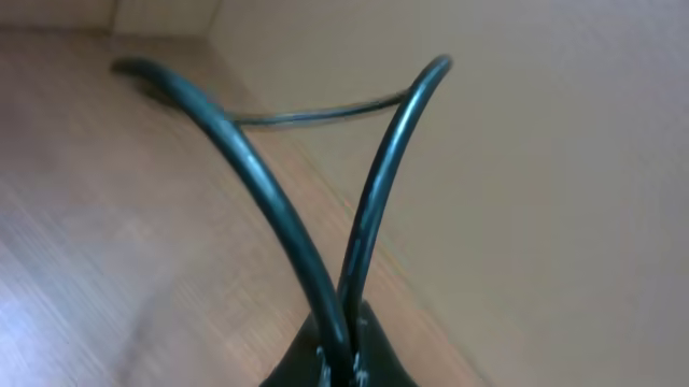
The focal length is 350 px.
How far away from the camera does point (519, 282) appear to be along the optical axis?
33.9 centimetres

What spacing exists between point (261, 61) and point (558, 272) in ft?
1.260

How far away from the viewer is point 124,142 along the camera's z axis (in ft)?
0.986

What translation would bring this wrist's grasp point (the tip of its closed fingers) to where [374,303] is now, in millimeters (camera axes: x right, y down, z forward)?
(31, 81, 271)

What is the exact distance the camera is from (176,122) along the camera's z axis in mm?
345

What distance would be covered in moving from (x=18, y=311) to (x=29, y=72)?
0.661ft

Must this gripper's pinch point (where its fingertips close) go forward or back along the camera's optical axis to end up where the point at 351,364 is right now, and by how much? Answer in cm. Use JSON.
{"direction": "back", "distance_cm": 2.8}

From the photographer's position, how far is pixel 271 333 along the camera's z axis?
0.282 metres

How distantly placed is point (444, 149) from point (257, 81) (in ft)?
0.786

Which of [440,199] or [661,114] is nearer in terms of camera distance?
[661,114]

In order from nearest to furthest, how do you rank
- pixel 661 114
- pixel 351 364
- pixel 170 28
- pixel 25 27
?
pixel 351 364 → pixel 661 114 → pixel 25 27 → pixel 170 28

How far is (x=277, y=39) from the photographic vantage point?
0.389 meters

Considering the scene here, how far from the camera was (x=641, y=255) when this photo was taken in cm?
27.6

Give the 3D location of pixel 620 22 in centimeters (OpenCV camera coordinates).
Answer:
(18.9, -11.8, 23.7)

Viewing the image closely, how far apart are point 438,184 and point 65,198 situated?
1.022 feet

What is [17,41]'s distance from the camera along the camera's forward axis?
0.958ft

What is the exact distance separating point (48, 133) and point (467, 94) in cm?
34.2

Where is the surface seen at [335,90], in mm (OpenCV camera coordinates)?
(-10, -111, 374)

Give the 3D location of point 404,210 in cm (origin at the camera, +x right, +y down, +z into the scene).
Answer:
(6.4, 1.7, 38.0)

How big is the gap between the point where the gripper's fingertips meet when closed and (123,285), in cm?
21.3

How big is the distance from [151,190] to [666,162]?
397mm

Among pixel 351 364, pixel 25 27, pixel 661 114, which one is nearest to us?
pixel 351 364

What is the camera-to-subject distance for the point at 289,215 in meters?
0.065

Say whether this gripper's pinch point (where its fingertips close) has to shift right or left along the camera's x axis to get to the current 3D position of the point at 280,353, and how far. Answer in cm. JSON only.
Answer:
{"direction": "left", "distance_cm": 5.1}

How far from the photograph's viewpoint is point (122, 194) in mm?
274

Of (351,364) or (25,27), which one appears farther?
(25,27)

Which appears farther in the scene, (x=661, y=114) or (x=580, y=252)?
(x=580, y=252)
